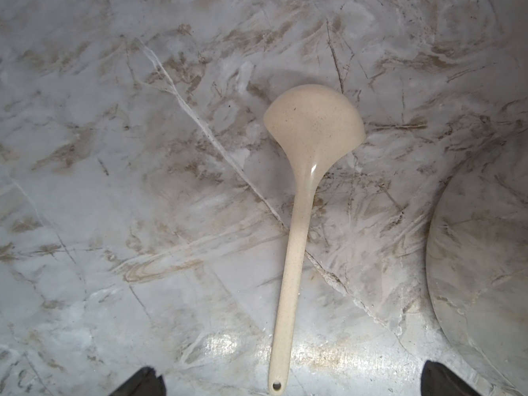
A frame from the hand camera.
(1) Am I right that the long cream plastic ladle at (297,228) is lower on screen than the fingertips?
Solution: No.
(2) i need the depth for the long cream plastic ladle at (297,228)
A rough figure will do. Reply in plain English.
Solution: It's about 224 millimeters away.
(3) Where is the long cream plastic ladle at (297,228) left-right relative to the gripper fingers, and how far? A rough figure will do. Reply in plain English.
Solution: My estimate is 4 millimeters to the right.
